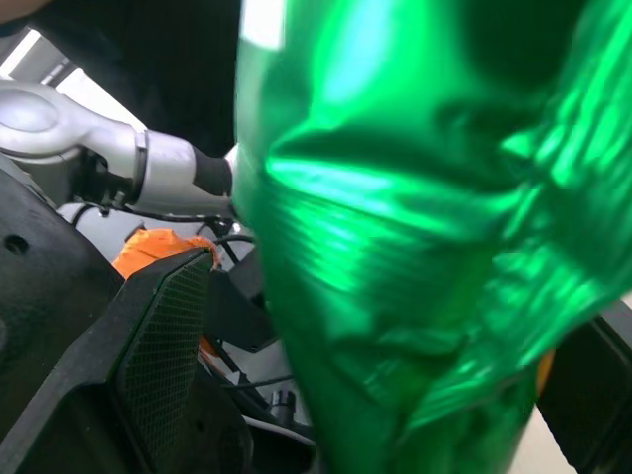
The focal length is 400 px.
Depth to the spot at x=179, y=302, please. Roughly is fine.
It's 8 cm away.
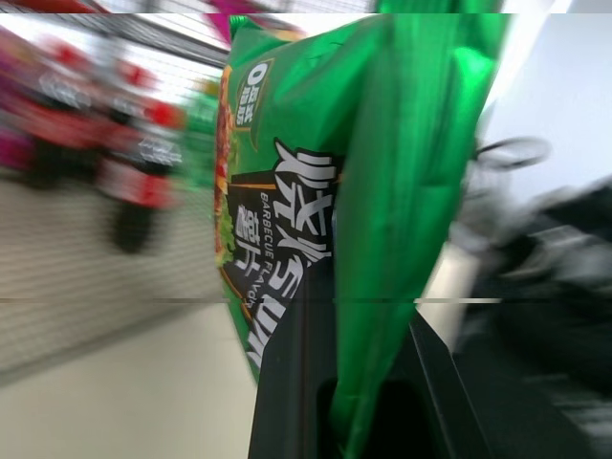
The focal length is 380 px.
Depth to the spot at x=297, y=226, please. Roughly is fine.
It's 9 cm away.
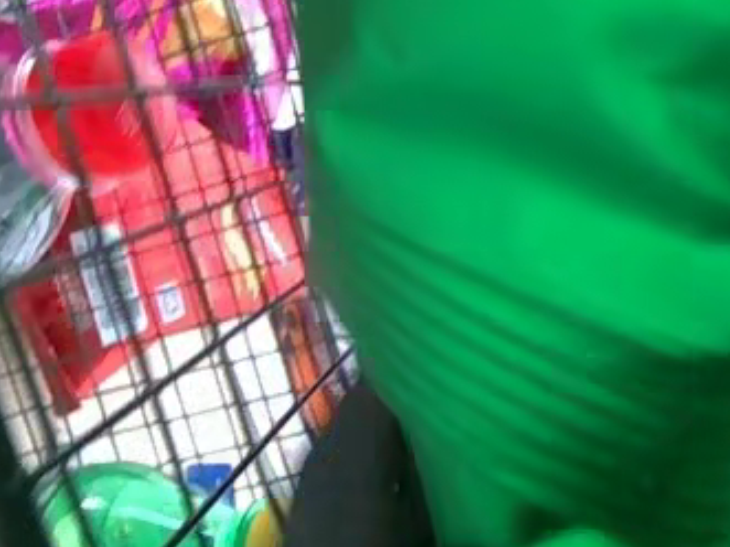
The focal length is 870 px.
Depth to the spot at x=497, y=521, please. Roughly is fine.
It's 6 cm away.
